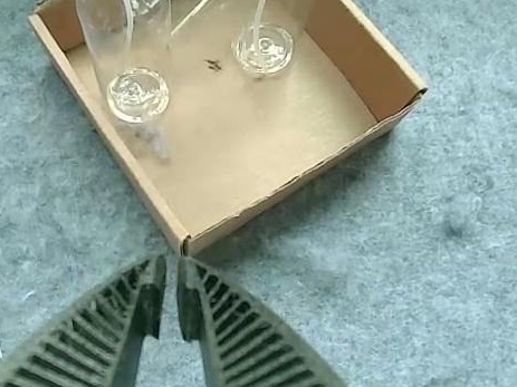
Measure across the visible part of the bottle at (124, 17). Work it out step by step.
Real size ~ 3.9 cm
Opposite edges: (79, 17), (170, 17)
Apparent size = 170 - 79 = 91 px
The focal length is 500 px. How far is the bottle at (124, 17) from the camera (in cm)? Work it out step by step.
Depth = focal length * real size / apparent size = 500 * 3.9 / 91 = 21.4 cm
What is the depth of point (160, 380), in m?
0.24
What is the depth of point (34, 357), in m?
0.09
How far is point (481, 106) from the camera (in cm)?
30.3
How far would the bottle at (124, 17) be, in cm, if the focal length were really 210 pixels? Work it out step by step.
Depth = focal length * real size / apparent size = 210 * 3.9 / 91 = 9.0 cm
